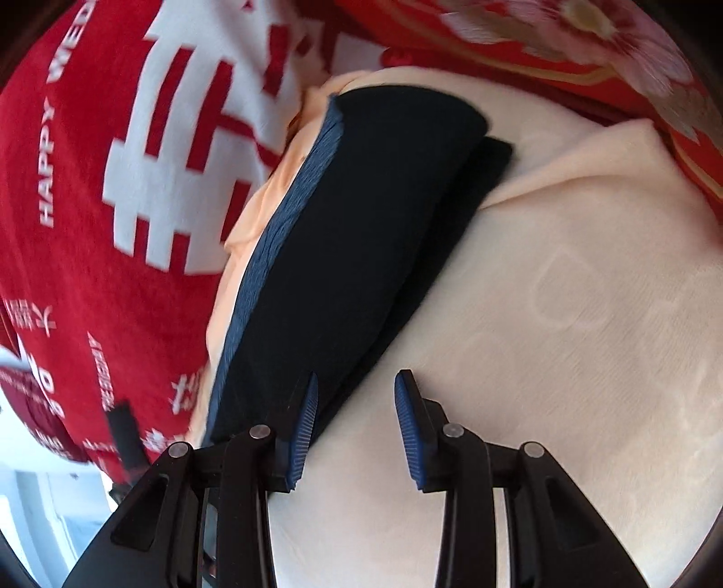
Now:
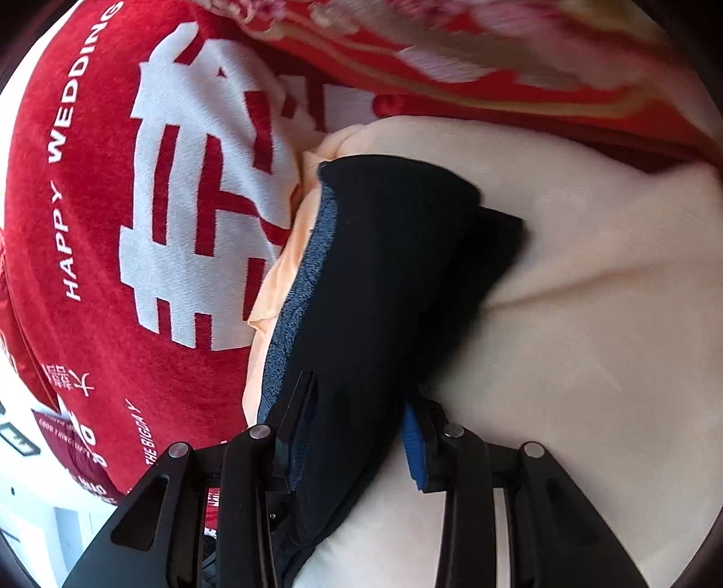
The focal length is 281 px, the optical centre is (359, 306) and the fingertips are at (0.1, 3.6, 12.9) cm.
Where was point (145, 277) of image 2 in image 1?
[129, 194]
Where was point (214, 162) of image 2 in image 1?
[222, 84]
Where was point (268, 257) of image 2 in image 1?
[256, 179]
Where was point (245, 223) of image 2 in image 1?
[240, 144]
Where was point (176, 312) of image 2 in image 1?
[155, 231]
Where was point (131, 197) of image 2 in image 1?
[129, 112]
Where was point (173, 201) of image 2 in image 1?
[173, 118]
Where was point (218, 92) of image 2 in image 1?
[241, 22]
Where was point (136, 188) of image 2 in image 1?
[137, 104]
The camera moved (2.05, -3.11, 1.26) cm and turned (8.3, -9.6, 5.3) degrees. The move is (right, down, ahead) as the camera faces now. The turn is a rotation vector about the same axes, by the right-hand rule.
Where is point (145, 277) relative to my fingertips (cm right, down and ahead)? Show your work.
Match in image 1: (129, 194)
Lens distortion: too large to triangulate
Depth ≈ 22.9 cm
Right of the camera ≈ -22.2 cm
Down from the camera ≈ -3.0 cm
Offset = (right, down, depth) - fingertips = (-22.2, -3.0, 22.9) - (0.1, 3.6, 12.9) = (-22.3, -6.6, 10.0) cm
Would closing now pinch that exact spot? no
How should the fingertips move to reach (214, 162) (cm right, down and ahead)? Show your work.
Match in image 1: (222, 84)
Lens distortion: too large to triangulate
Depth ≈ 19.1 cm
Right of the camera ≈ -12.2 cm
Down from the camera ≈ -12.2 cm
Offset = (right, down, depth) - fingertips = (-12.2, -12.2, 19.1) - (0.1, 3.6, 12.9) = (-12.3, -15.8, 6.2) cm
Would closing now pinch that exact spot? no
